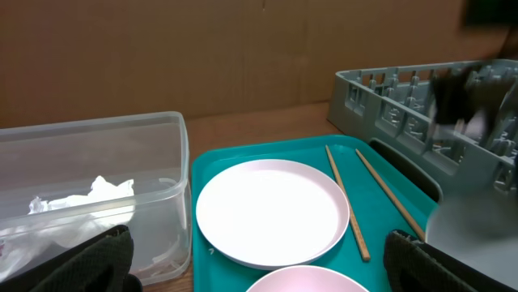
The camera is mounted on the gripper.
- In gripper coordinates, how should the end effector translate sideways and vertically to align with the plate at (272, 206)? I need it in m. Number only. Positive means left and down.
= [-0.017, 0.149]
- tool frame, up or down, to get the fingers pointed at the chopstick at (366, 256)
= down
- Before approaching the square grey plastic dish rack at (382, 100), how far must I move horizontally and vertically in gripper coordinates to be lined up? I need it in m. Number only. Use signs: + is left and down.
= [-0.199, 0.047]
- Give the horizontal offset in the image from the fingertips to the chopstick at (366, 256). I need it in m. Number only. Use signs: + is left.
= -0.112
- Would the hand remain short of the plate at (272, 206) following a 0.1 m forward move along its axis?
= Yes
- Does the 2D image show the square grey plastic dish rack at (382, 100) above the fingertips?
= Yes
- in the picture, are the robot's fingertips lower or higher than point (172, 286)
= Higher
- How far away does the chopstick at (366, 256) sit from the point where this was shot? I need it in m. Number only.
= 0.275
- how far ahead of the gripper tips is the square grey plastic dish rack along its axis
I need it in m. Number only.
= 0.345
